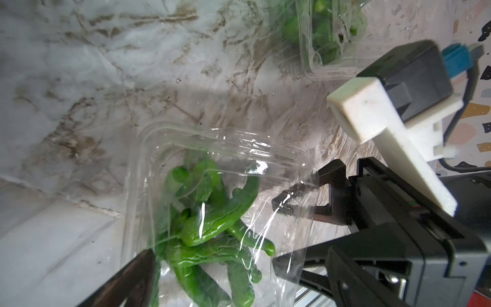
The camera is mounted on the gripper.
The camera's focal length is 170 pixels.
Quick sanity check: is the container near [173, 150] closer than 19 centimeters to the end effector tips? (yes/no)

Yes

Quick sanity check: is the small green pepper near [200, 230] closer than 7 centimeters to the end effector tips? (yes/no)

Yes

